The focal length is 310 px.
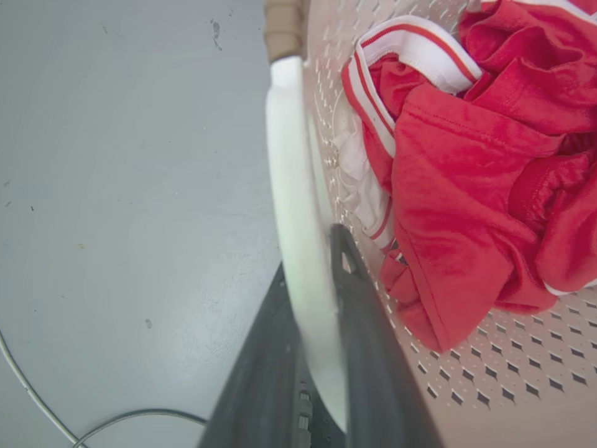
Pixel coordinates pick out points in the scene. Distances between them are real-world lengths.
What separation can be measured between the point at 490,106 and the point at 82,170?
417 millimetres

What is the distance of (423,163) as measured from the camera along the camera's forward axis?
18.1cm

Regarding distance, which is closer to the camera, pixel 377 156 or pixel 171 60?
pixel 377 156

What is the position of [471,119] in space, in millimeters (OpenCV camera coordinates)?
(110, -66, 180)

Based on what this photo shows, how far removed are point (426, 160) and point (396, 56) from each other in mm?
81

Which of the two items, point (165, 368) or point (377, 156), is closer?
point (377, 156)

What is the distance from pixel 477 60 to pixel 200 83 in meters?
0.268

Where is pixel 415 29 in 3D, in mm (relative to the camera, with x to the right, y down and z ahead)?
(75, -125, 183)

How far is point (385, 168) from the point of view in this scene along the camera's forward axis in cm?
21.4

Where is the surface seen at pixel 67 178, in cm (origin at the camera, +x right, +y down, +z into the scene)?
(-26.8, -5.4, 37.4)

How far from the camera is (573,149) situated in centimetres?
18.3

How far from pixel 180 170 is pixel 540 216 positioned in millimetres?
334

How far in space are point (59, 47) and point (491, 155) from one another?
475 millimetres

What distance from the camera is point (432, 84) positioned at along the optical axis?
193 millimetres

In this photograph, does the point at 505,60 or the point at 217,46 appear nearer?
the point at 505,60

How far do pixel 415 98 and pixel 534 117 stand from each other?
0.079 meters

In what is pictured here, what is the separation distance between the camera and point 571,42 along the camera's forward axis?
0.164 m

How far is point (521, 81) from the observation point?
0.565ft

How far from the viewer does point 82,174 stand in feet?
1.212

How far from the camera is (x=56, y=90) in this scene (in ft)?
1.222

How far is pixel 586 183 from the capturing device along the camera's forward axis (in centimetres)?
17.1
